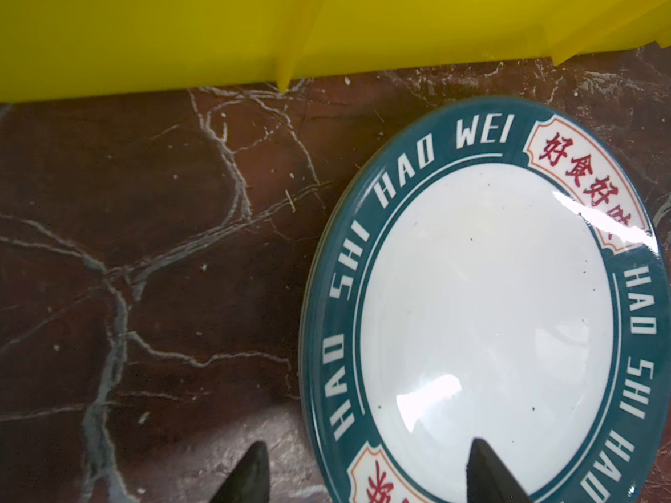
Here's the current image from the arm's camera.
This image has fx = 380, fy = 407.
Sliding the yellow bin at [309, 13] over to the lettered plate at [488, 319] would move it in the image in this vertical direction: down.
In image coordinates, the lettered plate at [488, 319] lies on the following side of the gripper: right.
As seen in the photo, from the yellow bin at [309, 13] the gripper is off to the right.
